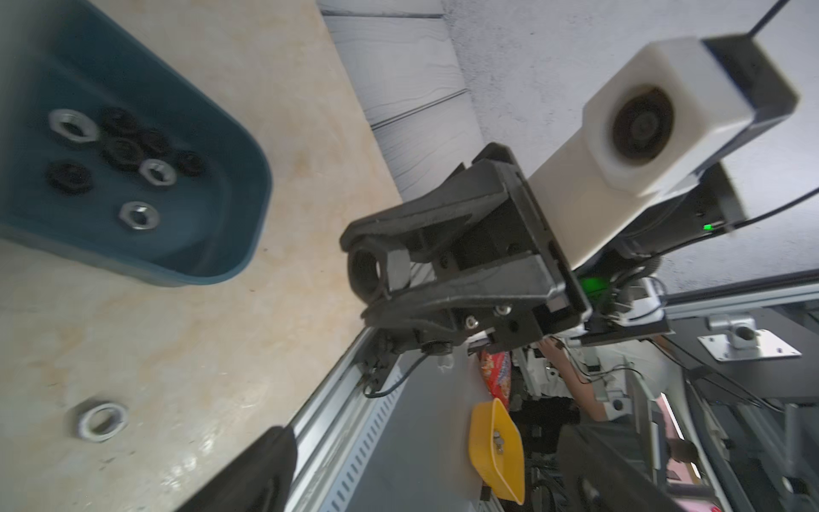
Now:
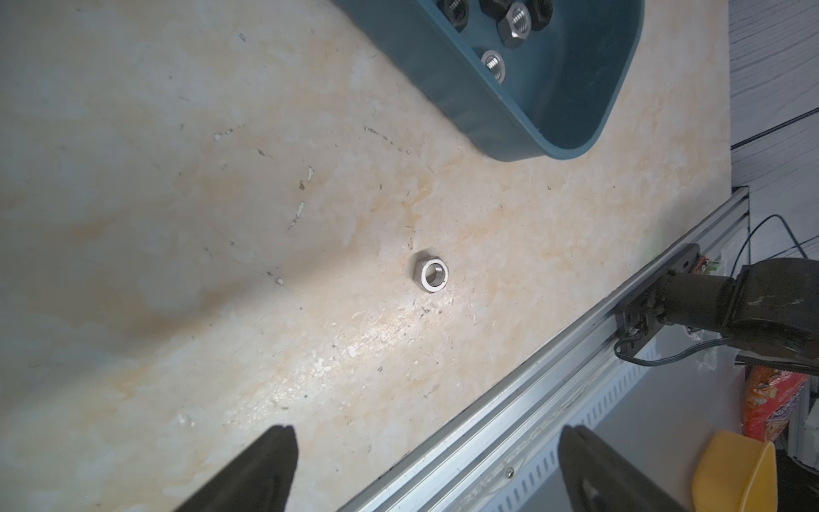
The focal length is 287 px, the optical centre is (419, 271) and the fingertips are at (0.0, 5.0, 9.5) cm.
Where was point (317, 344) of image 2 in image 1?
out of view
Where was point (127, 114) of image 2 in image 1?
out of view
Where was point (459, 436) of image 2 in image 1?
out of view
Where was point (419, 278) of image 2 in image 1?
[81, 434]
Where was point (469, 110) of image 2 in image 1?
[105, 261]
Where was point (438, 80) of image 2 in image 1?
[53, 244]
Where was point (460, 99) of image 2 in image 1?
[87, 255]
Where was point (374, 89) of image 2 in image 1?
out of view
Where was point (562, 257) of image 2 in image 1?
[285, 339]
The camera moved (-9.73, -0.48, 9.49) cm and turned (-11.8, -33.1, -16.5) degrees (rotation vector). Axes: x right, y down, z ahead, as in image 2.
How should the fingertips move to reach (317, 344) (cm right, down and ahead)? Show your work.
In image 1: out of view, so can't triangulate
Estimated depth ~ 18.9 cm
Right of the camera ~ -6.7 cm
Down from the camera ~ 4.5 cm
From the fingertips = (right, down, depth) - fingertips = (-6.7, 4.5, 18.9) - (0.0, 5.0, 9.5) = (-6.7, -0.5, 9.4) cm
Between the fingers? no
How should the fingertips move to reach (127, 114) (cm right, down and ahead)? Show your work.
In image 1: out of view, so can't triangulate
Estimated depth ~ 13.7 cm
Right of the camera ~ -14.0 cm
Down from the camera ~ -7.0 cm
From the fingertips = (right, down, depth) - fingertips = (-14.0, -7.0, 13.7) - (0.0, 5.0, 9.5) = (-14.0, -12.0, 4.2) cm
Between the fingers? no
